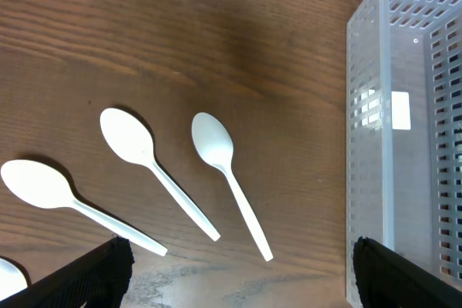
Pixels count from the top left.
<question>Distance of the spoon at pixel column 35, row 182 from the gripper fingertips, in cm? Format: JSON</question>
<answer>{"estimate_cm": 25.6}</answer>
